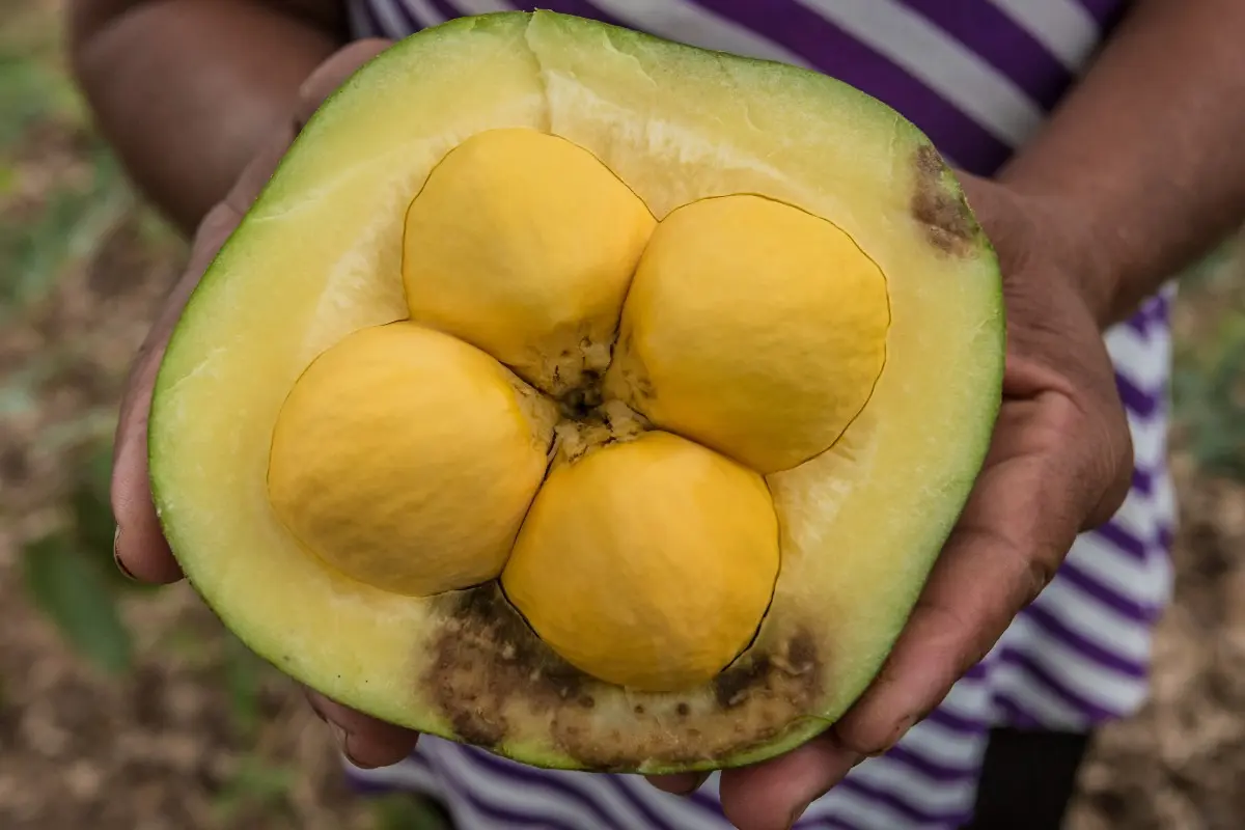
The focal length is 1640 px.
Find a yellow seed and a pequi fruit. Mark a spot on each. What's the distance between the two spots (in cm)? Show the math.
Yellow seed: at (409, 460), depth: about 27.7 cm
Pequi fruit: at (585, 398), depth: about 30.1 cm
Gap in the image plane: about 3.1 cm
Depth gap = 30.1 - 27.7 = 2.4 cm
Distance = sqrt(gap in the image plane^2 + depth gap^2) = sqrt(3.1^2 + 2.4^2) = 3.9 cm
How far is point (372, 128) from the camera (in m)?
0.304
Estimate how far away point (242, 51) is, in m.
0.414
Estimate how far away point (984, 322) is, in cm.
30.0
